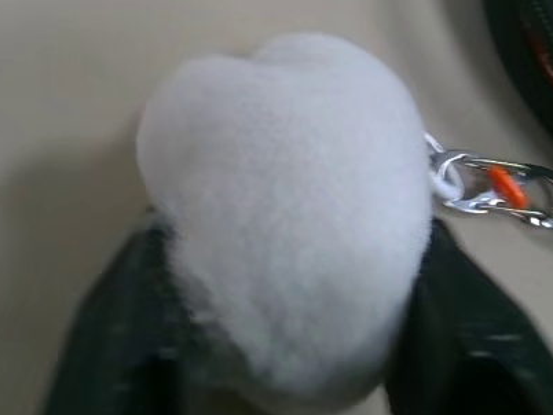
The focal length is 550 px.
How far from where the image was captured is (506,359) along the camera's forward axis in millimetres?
65

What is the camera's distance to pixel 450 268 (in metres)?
0.073

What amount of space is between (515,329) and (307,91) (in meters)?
0.040

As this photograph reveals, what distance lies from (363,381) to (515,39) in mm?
107

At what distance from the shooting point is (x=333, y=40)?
3.58 inches

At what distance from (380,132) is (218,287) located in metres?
0.031

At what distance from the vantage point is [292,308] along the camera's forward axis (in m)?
0.067

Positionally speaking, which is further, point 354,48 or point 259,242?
point 354,48

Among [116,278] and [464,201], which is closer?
[116,278]

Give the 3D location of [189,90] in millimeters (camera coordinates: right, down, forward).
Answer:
(-13, -18, 81)

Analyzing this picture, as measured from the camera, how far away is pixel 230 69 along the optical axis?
0.082 meters

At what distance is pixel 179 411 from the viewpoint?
0.067 m

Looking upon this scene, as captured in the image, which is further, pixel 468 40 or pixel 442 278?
pixel 468 40

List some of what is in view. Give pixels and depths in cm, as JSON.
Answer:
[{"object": "white fluffy heart-shaped pompom", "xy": [289, 197], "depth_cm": 6.8}]

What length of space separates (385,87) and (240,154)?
28 millimetres

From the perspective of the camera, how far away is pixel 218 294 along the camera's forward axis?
0.068m

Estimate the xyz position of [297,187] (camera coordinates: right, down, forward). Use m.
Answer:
(0.003, -0.003, 0.068)

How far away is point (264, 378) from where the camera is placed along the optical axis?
0.070 meters
